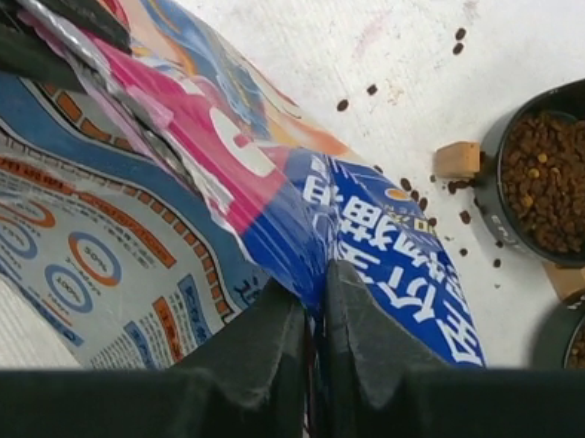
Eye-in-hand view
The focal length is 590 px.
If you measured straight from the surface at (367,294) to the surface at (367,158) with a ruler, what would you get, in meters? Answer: 0.317 m.
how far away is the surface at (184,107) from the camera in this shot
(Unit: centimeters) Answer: 13.3 cm.
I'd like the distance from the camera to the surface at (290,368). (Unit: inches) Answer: 3.3 in.
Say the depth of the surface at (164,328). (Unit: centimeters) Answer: 20.5 cm.
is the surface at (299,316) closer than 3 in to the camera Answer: No.
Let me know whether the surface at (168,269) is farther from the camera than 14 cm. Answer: Yes.
